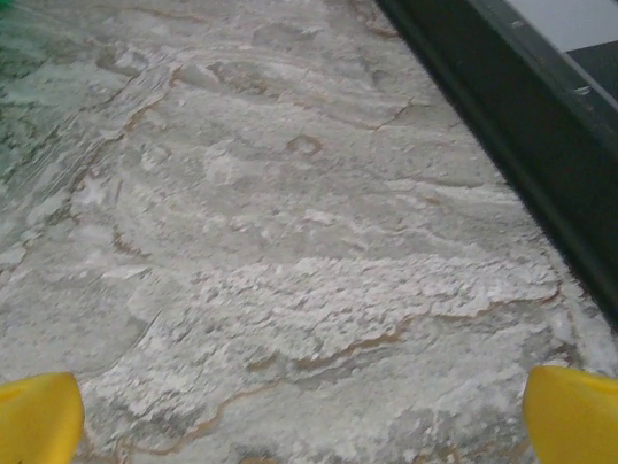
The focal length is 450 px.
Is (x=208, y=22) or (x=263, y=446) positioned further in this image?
(x=208, y=22)

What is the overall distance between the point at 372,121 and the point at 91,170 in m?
0.12

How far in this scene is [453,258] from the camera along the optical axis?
161 mm

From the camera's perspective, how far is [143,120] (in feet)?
0.64

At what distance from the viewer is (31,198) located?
17.0 cm

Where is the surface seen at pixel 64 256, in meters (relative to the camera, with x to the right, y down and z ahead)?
(-0.086, 0.009, 0.156)

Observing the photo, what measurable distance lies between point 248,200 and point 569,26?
13.9 cm

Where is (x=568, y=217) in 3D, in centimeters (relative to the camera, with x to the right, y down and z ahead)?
(9.1, -0.5, 15.9)

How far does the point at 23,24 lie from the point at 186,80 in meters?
0.10

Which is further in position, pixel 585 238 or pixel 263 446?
pixel 585 238

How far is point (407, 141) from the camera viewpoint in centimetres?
19.1

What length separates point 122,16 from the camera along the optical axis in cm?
23.5

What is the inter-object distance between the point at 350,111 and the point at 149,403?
0.14m

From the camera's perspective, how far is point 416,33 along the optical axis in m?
0.22

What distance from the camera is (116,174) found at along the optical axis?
0.582 ft

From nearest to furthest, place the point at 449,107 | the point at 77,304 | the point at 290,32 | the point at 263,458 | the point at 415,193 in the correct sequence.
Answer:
1. the point at 263,458
2. the point at 77,304
3. the point at 415,193
4. the point at 449,107
5. the point at 290,32

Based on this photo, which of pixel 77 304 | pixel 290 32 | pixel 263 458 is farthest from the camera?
pixel 290 32

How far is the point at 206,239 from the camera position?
0.16 metres

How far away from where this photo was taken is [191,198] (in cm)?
17.2

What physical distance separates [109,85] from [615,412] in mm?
218

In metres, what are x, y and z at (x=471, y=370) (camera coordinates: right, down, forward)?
(0.050, 0.043, 0.140)

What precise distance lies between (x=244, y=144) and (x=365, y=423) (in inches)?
4.60
